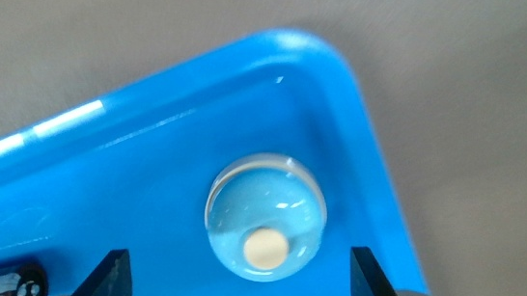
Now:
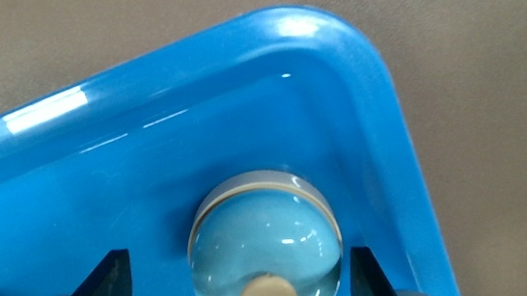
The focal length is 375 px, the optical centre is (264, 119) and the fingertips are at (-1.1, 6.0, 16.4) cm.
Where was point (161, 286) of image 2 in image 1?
[184, 244]
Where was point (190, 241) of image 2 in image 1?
[207, 207]
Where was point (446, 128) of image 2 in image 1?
[404, 122]
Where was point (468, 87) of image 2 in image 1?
[422, 90]
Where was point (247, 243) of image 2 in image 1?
[249, 207]
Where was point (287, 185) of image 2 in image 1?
[281, 165]
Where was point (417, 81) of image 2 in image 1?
[382, 86]
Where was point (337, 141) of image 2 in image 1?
[319, 131]
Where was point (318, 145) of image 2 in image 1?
[306, 133]
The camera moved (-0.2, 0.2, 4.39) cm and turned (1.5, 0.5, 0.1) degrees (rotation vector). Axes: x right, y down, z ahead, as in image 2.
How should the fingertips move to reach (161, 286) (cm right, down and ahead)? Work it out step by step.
In image 1: (184, 244)
Lens distortion: small
Without the rotation = (184, 244) rotated by (-1.5, -0.5, -0.1) degrees = (180, 255)
Shift in y = 255 - 286 = -31 px
Pixels from centre = 255 - 119 = 136 px
Depth = (focal length * move down - pixels from centre * move ahead) / shift = (375 * 0.2 - 136 * 4.39) / (-31) = (75 - 597.04) / (-31) = -522.04 / (-31) = 16.8 cm
Right of the camera = (x - centre x) * depth / focal length = (161 - 264) * 16.8 / 375 = -4.6 cm
Down from the camera = (y - centre y) * depth / focal length = (286 - 119) * 16.8 / 375 = 7.5 cm
From the fingertips = (right, down, depth) - fingertips = (-4.6, 7.5, 16.8) - (-1.1, 6.0, 16.4) = (-3.5, 1.5, 0.4) cm
Would closing now pinch that exact spot? maybe
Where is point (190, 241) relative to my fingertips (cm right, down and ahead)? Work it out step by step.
In image 1: (207, 207)
Lens distortion: small
Without the rotation = (207, 207) rotated by (-1.5, -0.5, -0.1) degrees = (203, 218)
Shift in y = 218 - 241 = -23 px
Pixels from centre = 218 - 119 = 99 px
Depth = (focal length * move down - pixels from centre * move ahead) / shift = (375 * 0.2 - 99 * 4.39) / (-23) = (75 - 434.61) / (-23) = -359.61 / (-23) = 15.6 cm
Right of the camera = (x - centre x) * depth / focal length = (190 - 264) * 15.6 / 375 = -3.1 cm
Down from the camera = (y - centre y) * depth / focal length = (241 - 119) * 15.6 / 375 = 5.1 cm
From the fingertips = (right, down, depth) - fingertips = (-3.1, 5.1, 15.6) - (-1.1, 6.0, 16.4) = (-2.0, -0.9, -0.8) cm
Would closing now pinch that exact spot? maybe
